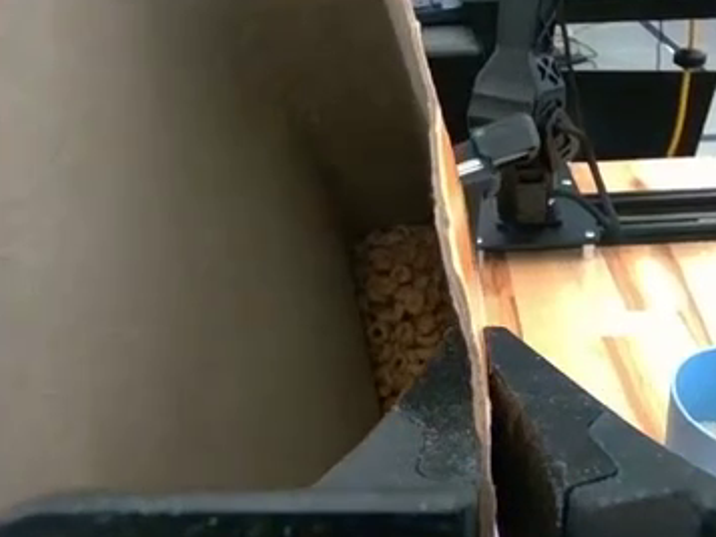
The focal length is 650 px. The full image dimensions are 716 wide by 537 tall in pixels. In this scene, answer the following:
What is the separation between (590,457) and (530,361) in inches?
1.03

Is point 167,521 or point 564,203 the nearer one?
point 167,521

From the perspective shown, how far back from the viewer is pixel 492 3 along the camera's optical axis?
103.9 centimetres

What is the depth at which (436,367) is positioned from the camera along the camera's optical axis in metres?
0.087

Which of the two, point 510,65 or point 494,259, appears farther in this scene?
point 494,259

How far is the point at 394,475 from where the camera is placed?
0.061 meters

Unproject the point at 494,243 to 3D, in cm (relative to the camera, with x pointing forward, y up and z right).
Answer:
(61.4, 2.4, 13.2)

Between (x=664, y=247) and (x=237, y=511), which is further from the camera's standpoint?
(x=664, y=247)

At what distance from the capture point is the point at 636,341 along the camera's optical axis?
1.667ft

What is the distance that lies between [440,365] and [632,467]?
32 millimetres

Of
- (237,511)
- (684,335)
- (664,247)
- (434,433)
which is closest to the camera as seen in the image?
(237,511)

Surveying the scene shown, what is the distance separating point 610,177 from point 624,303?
21.7 cm

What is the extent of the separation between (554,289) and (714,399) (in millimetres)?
217

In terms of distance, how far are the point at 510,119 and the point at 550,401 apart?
0.470 metres

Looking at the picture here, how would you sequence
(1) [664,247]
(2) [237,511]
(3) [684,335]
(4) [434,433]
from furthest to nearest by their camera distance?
1. (1) [664,247]
2. (3) [684,335]
3. (4) [434,433]
4. (2) [237,511]

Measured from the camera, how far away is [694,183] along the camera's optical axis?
0.673 m

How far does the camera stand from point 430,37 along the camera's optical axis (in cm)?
103.9

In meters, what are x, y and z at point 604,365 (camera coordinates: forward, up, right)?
(0.490, -0.076, 0.192)

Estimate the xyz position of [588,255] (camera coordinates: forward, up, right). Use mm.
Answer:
(606, 12, 223)

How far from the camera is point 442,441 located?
2.62 inches

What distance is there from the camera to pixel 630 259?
595 millimetres

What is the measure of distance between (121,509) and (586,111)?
158.0 centimetres

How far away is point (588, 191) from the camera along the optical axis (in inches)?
26.90
